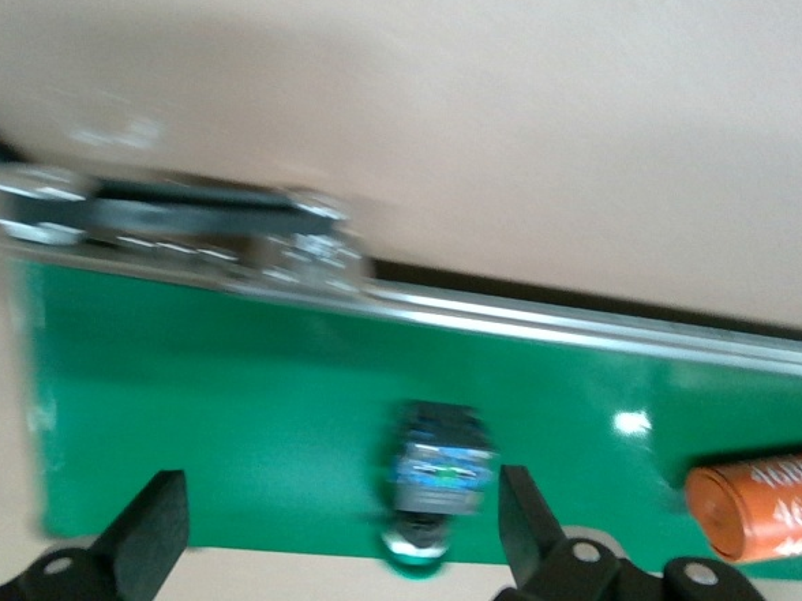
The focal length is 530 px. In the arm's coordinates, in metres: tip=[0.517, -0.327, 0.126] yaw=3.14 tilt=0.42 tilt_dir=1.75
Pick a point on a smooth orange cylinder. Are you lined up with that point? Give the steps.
Smooth orange cylinder: at (752, 506)
Spot straight below the gripper: (340, 358)
Offset right in the picture ≈ 0.193 m
Offset up in the picture ≈ -0.089 m
Picture right, in the arm's axes = (cos(yaw), sin(yaw)) = (cos(3.14), sin(3.14)) = (-1.000, 0.002)
Picture up, in the arm's axes = (-sin(yaw), cos(yaw)) = (-0.002, -1.000)
Move = offset right · picture right + offset up · picture up = 0.193 · (-1.000, 0.002) + (-0.089) · (-0.002, -1.000) = (-0.193, 0.089) m
New position = tip + move = (0.517, -0.327) + (-0.193, 0.089) = (0.324, -0.238) m
Length of the move = √((-0.193)² + 0.089²) = 0.213 m
Lined up (within 0.02 m)? 0.213 ≥ 0.02, so no
